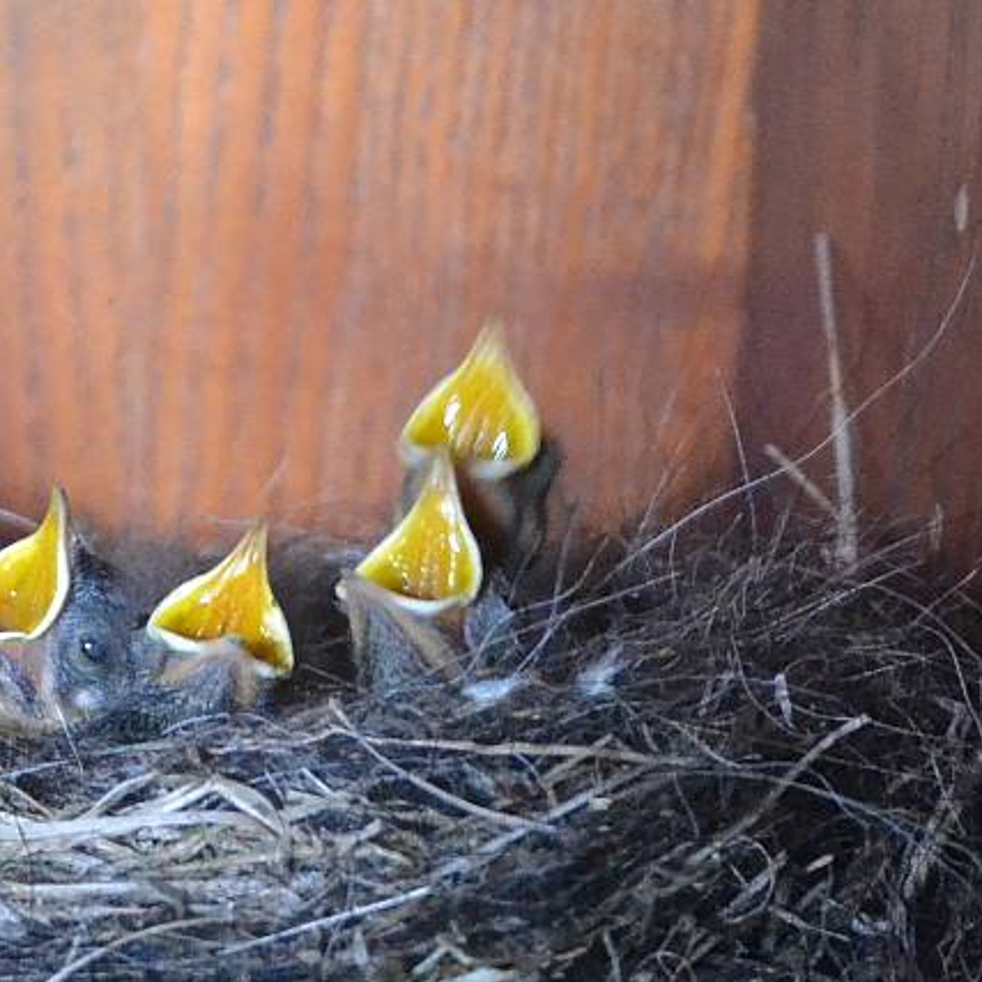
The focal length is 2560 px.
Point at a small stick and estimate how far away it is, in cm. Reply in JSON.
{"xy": [838, 412], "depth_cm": 26.1}
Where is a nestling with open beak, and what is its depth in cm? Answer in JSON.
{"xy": [33, 631], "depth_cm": 25.4}
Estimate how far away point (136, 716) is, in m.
0.259
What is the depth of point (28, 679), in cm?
25.9
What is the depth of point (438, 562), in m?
0.264
